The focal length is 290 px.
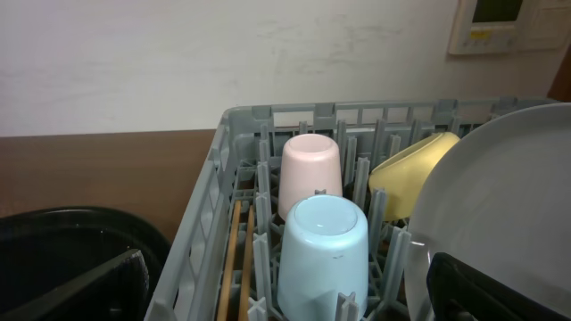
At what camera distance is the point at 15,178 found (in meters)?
0.479

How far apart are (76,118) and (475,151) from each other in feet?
2.311

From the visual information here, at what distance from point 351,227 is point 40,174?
0.543 metres

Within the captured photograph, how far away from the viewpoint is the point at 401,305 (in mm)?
239

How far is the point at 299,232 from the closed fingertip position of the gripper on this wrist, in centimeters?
11.0

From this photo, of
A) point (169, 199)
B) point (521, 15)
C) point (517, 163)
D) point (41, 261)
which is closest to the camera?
point (517, 163)

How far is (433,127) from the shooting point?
393mm

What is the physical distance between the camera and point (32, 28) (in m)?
0.524

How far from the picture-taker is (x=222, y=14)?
51.9cm

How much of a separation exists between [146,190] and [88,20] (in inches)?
13.43

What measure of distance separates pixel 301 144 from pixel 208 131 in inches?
14.14

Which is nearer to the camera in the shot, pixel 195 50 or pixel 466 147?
pixel 466 147

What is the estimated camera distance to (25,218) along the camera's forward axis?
35.6 centimetres

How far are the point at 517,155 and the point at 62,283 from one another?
0.413 metres

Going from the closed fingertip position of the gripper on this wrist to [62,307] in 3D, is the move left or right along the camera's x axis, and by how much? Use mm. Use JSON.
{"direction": "left", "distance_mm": 47}

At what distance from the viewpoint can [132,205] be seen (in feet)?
1.332

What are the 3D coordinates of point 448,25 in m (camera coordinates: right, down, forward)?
(0.307, -0.250, 0.533)

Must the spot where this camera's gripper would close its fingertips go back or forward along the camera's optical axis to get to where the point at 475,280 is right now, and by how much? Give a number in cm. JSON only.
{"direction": "back", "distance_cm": 2.2}

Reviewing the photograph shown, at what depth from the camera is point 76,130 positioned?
2.031 feet

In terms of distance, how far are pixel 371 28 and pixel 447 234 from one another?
1.433ft

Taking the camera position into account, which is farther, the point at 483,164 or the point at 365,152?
the point at 365,152

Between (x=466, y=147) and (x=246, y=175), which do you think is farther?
(x=246, y=175)

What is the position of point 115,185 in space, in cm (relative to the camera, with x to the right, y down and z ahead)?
(-26.2, 4.1, 45.0)

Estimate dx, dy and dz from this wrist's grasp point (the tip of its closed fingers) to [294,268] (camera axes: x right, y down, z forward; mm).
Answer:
(9, 42, 109)

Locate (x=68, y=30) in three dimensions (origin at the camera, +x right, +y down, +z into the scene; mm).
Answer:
(-394, -237, 526)

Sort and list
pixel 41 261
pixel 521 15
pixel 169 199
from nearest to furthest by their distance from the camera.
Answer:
pixel 41 261, pixel 169 199, pixel 521 15

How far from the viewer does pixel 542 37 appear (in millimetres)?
541
